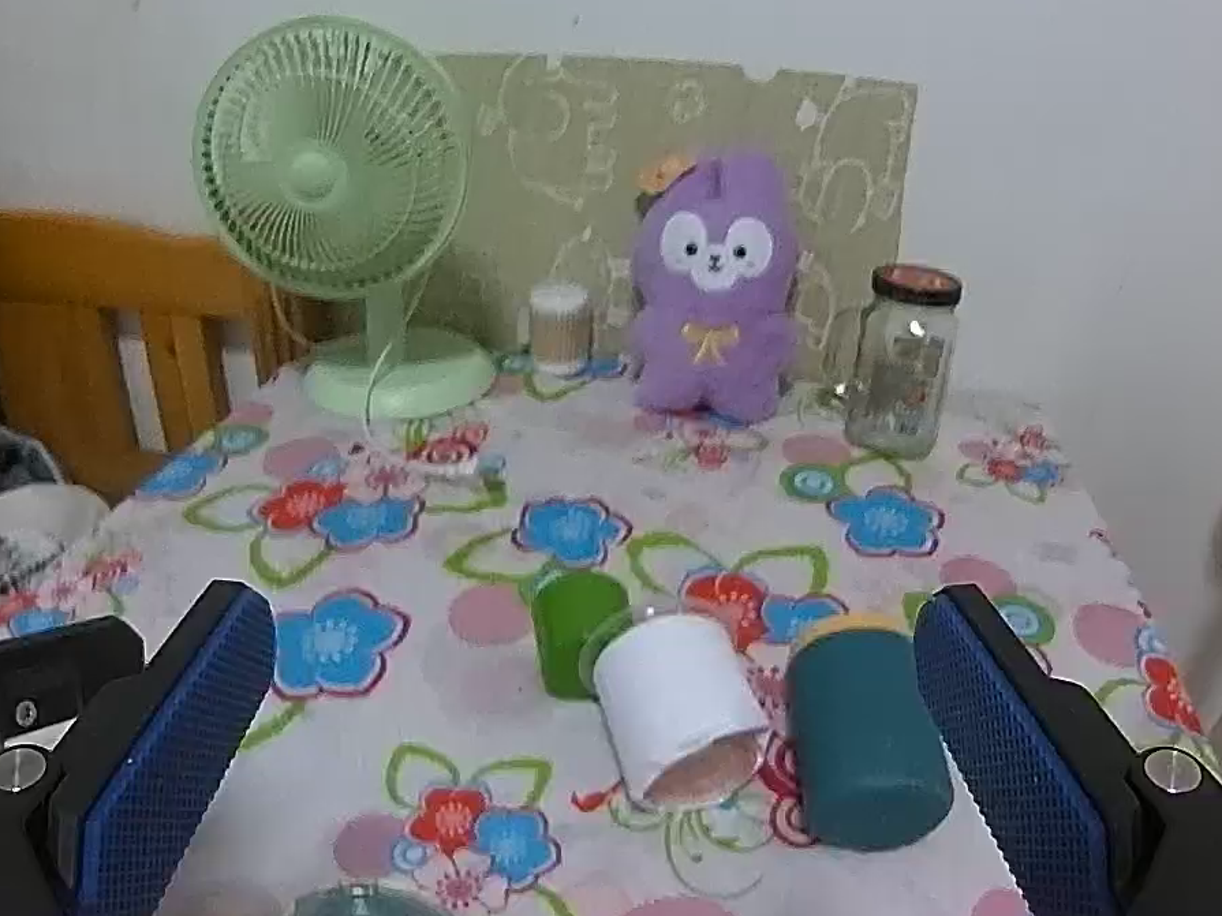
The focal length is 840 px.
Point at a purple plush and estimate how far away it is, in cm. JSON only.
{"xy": [717, 242], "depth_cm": 67.7}
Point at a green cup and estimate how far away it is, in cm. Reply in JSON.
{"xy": [572, 605], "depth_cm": 40.0}
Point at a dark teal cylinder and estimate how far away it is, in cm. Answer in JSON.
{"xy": [875, 784], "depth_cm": 29.0}
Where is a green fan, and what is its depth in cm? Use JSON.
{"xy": [329, 154], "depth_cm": 56.3}
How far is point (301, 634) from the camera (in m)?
0.44
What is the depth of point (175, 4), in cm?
75.6
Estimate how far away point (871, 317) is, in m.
0.63
